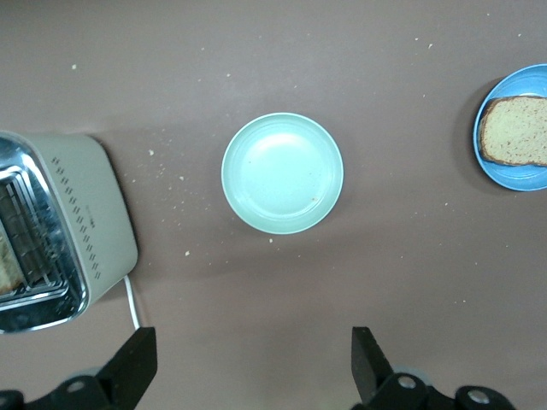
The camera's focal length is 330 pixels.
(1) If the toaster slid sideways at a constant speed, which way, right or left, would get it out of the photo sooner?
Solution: Left
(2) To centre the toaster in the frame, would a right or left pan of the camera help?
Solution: Left
